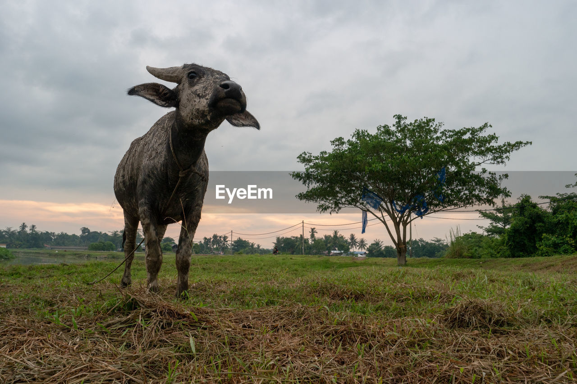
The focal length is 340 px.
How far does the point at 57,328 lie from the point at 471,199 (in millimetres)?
18344

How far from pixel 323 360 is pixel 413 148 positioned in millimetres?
17145

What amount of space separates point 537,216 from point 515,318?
2248 cm

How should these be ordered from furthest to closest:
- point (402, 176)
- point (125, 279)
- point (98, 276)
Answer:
point (402, 176) → point (98, 276) → point (125, 279)

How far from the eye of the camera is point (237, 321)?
8.18ft

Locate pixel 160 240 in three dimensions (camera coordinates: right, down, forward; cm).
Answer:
(-175, 67, 469)

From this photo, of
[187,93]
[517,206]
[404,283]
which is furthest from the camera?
[517,206]

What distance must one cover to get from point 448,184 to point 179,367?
1744 cm

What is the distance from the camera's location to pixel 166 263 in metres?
12.8

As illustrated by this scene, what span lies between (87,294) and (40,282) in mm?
2834

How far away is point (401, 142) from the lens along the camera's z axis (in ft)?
58.9

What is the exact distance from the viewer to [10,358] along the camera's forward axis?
170 cm

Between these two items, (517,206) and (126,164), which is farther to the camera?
(517,206)

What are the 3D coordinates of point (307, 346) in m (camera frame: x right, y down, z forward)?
(0.11, 0.92, 2.03)

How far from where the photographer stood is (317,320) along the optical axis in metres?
2.54

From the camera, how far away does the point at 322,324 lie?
2.41 meters

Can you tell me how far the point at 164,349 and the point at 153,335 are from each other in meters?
0.21

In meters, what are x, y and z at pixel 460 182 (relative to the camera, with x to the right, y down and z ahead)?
(8.30, -0.46, 16.48)

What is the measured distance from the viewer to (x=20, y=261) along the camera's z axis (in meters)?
11.3

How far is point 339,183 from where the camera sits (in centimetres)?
1839

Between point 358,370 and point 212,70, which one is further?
point 212,70

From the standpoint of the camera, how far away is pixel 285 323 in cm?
252

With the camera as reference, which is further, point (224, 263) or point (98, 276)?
point (224, 263)
